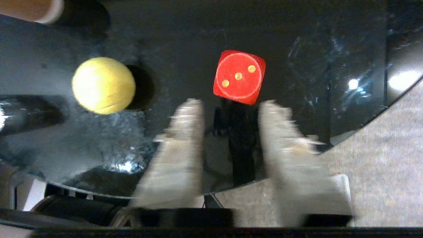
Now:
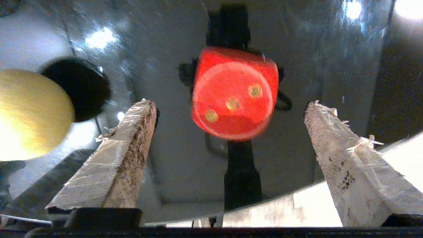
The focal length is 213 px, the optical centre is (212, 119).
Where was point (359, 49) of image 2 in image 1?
[318, 63]
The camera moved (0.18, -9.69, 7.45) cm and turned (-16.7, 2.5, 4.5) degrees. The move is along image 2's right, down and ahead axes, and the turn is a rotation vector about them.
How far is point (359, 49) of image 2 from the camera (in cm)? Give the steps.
Match in image 1: (318, 63)
Lens distortion: small
With the camera's turn undone = (318, 63) rotated by (16.7, -2.5, -4.5) degrees = (312, -18)
Shift in y = -18 − 49 = -67 px
Pixels from centre = -18 − 119 = -137 px
Depth = (focal length × move down − pixels from centre × move ahead) / shift = (213 × (-9.69) − (-137) × 7.45) / (-67) = (-2063.97 − (-1020.65)) / (-67) = -1043.32 / (-67) = 15.6 cm
